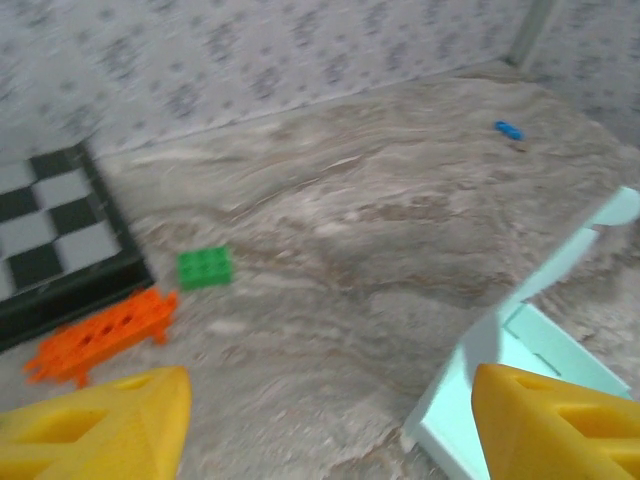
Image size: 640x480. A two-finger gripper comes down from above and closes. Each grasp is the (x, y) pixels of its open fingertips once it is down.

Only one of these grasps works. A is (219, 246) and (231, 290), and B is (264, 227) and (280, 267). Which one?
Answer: A

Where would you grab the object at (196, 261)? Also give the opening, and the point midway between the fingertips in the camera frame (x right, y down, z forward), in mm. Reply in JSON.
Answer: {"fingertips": [[178, 246], [238, 298]], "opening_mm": 87, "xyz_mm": [-114, 30, 378]}

